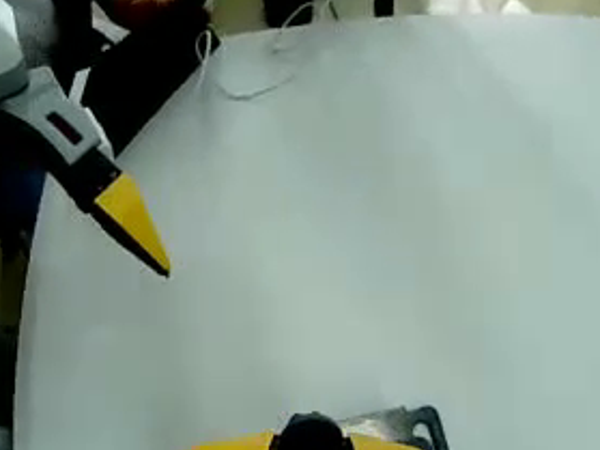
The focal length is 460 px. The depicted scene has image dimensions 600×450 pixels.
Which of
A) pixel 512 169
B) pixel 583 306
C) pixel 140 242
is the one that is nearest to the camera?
pixel 140 242

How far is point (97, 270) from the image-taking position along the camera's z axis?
36.8 centimetres

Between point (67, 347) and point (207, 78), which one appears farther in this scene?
point (207, 78)

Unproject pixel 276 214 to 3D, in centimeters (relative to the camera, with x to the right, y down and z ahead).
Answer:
(-2.0, -0.9, 39.6)

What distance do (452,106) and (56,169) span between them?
0.411 metres

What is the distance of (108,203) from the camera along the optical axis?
0.202 m

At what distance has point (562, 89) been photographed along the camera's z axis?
498mm

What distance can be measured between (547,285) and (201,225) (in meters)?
0.302

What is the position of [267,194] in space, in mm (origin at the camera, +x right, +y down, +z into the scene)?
(-29, -27, 410)

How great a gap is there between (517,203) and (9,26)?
0.415 metres

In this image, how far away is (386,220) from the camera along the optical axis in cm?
38.8

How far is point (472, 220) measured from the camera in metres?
0.384

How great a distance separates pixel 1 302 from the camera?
3.861ft

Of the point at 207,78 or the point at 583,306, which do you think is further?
the point at 207,78

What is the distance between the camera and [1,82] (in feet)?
0.598

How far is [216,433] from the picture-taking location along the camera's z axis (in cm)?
28.7

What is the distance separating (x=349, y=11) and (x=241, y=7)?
0.530m

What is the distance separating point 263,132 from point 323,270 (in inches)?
6.81

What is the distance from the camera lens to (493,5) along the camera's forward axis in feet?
7.051

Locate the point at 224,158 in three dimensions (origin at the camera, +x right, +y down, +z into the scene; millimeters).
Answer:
(-74, -65, 441)

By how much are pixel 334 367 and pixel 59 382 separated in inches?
8.43

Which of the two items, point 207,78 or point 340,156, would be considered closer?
point 340,156

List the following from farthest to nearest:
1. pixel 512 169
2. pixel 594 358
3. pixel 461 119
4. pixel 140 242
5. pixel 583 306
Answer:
pixel 461 119
pixel 512 169
pixel 583 306
pixel 594 358
pixel 140 242
